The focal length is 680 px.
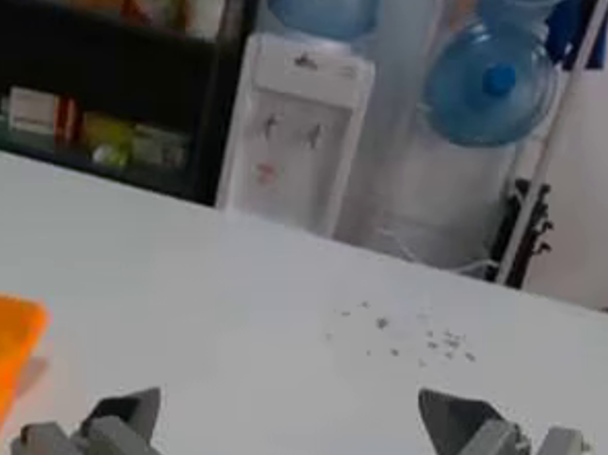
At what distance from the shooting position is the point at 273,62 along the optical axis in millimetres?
1519

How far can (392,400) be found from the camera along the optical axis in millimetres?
433

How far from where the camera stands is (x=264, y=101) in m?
1.560

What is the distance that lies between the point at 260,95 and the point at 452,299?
104.2cm

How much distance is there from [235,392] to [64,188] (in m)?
0.333

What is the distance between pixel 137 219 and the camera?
60.8 centimetres

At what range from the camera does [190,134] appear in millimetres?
1931

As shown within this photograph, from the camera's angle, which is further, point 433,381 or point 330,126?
point 330,126

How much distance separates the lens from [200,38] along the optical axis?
5.354 ft

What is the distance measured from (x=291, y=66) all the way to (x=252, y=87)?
101 mm

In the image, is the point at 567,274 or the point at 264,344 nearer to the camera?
the point at 264,344

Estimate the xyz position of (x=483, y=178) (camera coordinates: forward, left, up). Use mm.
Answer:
(1947, -502, 138)

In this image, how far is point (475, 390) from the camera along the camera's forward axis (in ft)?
1.542

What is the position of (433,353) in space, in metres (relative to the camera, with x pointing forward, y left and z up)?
(0.507, -0.095, -0.094)

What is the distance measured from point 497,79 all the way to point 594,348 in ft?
3.051

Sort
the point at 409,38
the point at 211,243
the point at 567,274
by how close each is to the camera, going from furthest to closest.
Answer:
the point at 567,274 → the point at 409,38 → the point at 211,243

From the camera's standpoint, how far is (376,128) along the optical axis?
191.9 centimetres

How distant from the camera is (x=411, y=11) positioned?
1.807m

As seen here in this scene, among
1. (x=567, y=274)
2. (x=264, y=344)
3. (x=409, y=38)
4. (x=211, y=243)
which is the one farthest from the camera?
(x=567, y=274)

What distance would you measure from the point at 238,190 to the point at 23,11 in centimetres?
86.3

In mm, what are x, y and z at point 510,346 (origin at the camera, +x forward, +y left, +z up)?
(546, -163, -95)

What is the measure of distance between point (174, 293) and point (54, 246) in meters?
0.109
